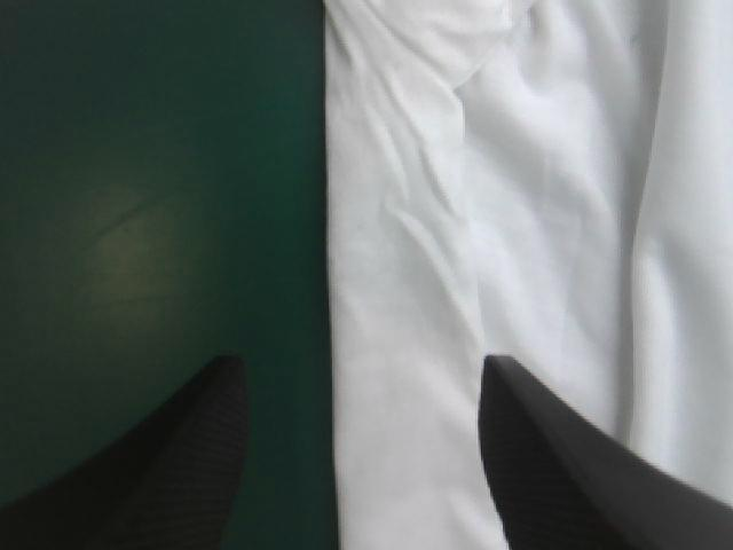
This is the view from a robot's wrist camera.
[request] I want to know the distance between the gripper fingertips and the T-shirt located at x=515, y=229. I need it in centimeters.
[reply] 8.7
